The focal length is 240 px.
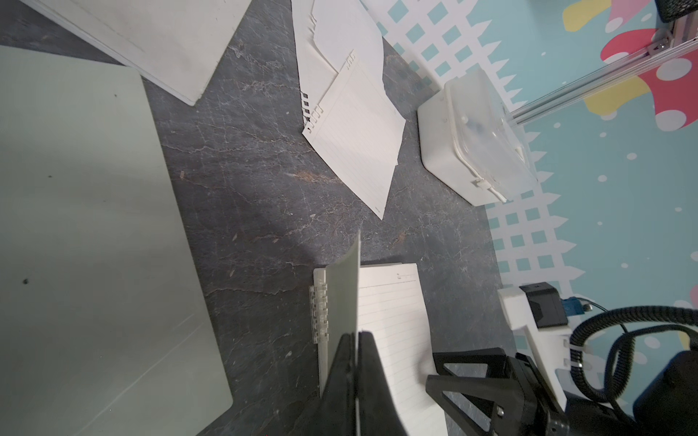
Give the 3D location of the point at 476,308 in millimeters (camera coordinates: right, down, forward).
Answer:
(233, 171, 460)

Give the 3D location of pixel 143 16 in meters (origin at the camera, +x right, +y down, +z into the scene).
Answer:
(-0.151, -0.132, 0.175)

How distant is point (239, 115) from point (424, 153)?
1.085ft

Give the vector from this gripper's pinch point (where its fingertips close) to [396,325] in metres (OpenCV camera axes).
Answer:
(0.051, 0.072, 0.187)

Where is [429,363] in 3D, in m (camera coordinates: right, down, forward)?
(0.096, 0.177, 0.303)

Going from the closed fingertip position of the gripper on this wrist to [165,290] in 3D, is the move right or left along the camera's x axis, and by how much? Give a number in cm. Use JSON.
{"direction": "left", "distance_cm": 11.5}

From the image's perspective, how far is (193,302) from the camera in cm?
15.7

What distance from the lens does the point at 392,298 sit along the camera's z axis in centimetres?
29.1

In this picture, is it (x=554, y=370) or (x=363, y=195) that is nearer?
(x=554, y=370)

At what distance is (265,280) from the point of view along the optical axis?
194 millimetres

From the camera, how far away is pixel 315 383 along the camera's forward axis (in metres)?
0.202

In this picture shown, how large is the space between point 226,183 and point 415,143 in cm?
35.6

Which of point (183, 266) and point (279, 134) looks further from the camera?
point (279, 134)

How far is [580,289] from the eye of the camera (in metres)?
0.562

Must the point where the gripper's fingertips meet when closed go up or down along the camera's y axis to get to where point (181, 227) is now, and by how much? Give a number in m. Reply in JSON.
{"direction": "up", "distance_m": 0.040}

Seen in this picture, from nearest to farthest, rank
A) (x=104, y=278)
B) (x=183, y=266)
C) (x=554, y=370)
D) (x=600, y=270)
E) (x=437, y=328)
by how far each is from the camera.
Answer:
(x=104, y=278)
(x=183, y=266)
(x=554, y=370)
(x=437, y=328)
(x=600, y=270)

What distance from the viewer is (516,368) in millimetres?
239

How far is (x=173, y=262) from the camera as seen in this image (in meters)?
0.156

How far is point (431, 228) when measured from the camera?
1.366 feet

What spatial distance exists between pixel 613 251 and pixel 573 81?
16.03 inches

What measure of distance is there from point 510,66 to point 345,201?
0.581 meters

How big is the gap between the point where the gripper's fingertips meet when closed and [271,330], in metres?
0.117

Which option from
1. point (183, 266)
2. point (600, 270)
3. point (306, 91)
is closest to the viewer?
point (183, 266)

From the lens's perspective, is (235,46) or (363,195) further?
(363,195)

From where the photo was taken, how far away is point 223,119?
0.667ft

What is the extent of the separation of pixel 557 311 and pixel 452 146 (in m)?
0.264

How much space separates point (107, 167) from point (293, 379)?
18.4 centimetres
